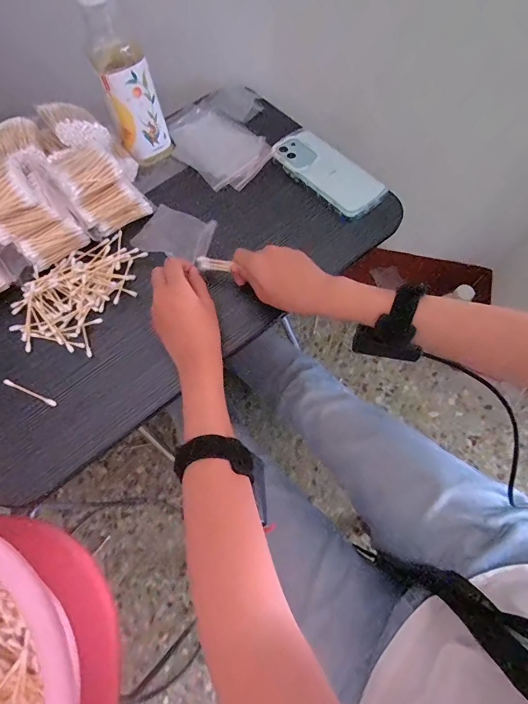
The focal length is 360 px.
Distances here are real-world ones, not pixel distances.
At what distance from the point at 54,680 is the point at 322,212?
1.724 ft

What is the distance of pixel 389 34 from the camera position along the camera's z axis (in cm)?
46.6

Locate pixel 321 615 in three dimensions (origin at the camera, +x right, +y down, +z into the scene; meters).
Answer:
(0.064, 0.293, 0.402)

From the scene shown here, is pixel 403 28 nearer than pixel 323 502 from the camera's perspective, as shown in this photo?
Yes

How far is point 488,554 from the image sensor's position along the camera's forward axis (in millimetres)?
376

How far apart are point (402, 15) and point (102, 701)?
0.800m

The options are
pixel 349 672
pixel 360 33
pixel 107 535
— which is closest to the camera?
pixel 349 672

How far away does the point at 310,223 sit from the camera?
48.3 centimetres

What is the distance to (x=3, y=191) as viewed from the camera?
1.231ft

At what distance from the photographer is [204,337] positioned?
366mm

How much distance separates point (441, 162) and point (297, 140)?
246 mm

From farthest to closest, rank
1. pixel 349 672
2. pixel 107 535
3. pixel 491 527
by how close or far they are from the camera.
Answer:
pixel 107 535
pixel 491 527
pixel 349 672

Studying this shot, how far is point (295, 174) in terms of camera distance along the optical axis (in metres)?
0.493

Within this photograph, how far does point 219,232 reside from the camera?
0.505m

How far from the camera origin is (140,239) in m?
0.462

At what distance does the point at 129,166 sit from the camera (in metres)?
0.483

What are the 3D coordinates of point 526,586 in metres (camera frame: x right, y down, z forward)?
(0.238, 0.213, 0.328)

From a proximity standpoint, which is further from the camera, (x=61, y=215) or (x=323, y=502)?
(x=323, y=502)

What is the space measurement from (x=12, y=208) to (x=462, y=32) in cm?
51.2

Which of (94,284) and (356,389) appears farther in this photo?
(356,389)

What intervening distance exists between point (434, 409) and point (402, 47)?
699 millimetres

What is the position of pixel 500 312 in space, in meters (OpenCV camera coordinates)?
(0.211, -0.035, 0.321)

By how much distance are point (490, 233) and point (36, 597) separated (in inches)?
32.19
